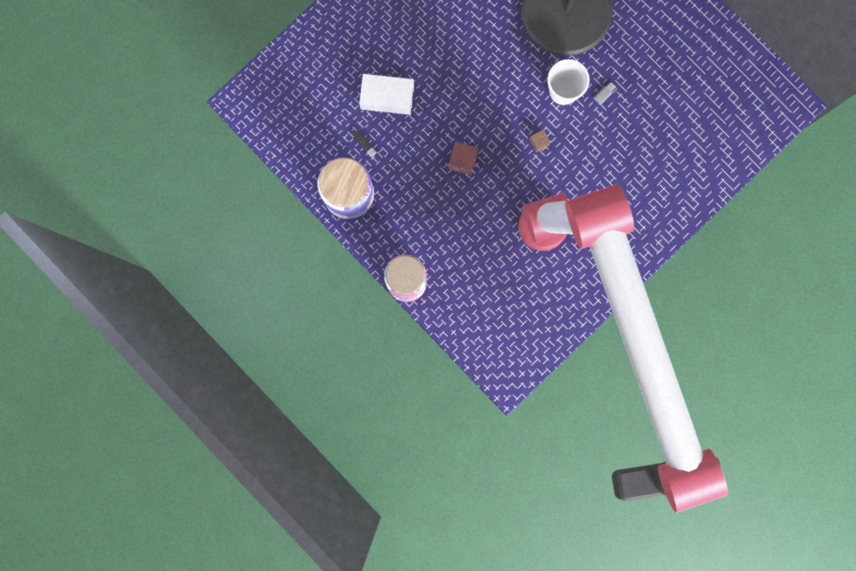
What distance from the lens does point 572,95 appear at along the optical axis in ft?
7.18

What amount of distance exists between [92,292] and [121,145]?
39.12 inches

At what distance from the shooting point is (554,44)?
7.154 feet

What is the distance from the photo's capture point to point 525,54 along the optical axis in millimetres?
2197

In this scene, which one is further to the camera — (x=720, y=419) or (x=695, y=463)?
(x=720, y=419)

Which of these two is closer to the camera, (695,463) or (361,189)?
(695,463)

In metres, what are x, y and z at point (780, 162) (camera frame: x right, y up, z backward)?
(0.806, 0.280, -2.905)

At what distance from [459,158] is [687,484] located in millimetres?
766

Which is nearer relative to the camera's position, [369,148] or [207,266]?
[369,148]

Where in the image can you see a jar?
(406, 277)

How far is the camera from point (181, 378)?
204.3 cm

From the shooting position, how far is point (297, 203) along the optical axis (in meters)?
2.90

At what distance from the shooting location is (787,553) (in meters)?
2.84

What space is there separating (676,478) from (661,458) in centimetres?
127.9

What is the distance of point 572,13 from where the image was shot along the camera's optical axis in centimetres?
218.5

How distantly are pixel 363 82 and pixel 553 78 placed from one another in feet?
1.06

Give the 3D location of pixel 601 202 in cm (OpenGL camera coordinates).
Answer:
(21.5, 10.2, -157.2)

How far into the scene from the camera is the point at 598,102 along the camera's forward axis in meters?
2.18
